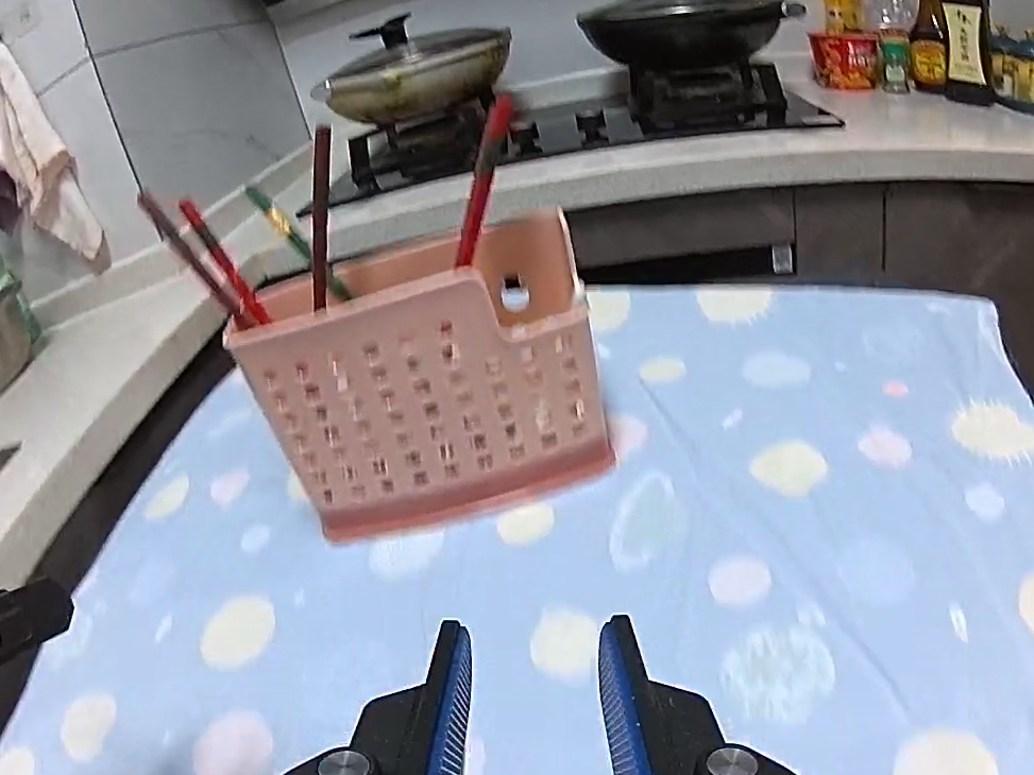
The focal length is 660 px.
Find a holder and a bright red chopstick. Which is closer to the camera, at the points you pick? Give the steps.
Holder: at (437, 396), depth: about 33.6 cm
Bright red chopstick: at (496, 127), depth: about 28.9 cm
Comparison: 28.9 < 33.6
Closer to the camera: bright red chopstick
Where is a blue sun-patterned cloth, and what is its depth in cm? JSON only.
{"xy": [845, 535], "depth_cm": 31.3}
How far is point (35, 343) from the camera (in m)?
0.826
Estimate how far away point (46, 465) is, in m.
0.455
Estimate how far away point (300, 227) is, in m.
0.804
